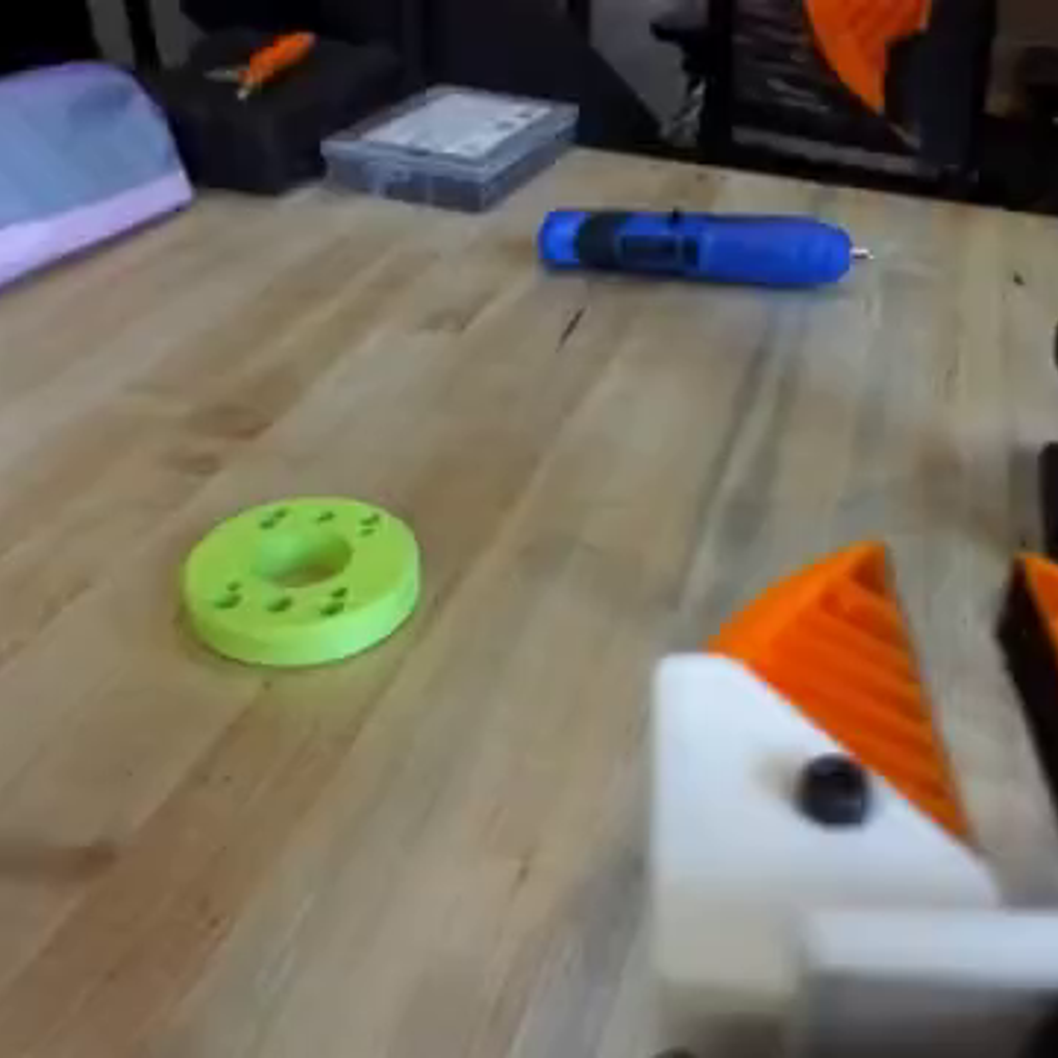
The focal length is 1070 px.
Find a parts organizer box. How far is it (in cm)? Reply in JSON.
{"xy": [454, 133], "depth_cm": 82.4}
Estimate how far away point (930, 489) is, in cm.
53.1
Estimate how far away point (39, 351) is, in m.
0.578
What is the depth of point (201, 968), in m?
0.303
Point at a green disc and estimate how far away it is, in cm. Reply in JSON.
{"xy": [307, 577], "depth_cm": 43.1}
